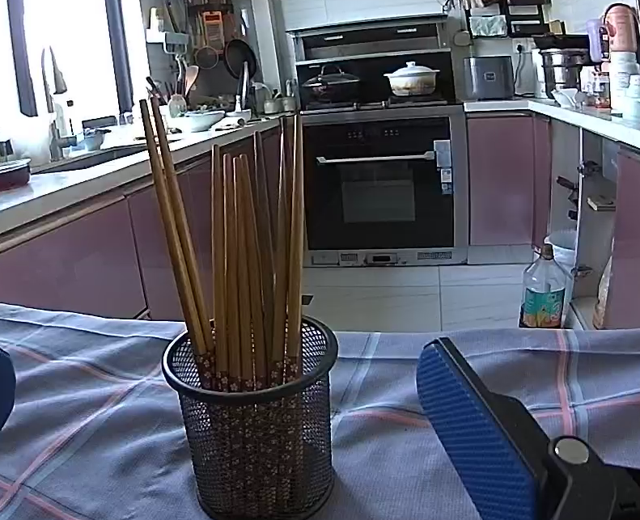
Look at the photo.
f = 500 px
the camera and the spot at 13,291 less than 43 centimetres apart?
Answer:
no
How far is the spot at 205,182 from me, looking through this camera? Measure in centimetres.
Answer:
The spot at 205,182 sits about 160.8 centimetres away.
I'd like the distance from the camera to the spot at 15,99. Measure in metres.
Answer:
Somewhere near 1.543 metres.
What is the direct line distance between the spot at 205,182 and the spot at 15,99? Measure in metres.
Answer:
My estimate is 0.827 metres.
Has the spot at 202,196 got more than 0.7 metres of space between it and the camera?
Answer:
yes
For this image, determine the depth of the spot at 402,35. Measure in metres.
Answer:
It's roughly 2.610 metres from the lens.
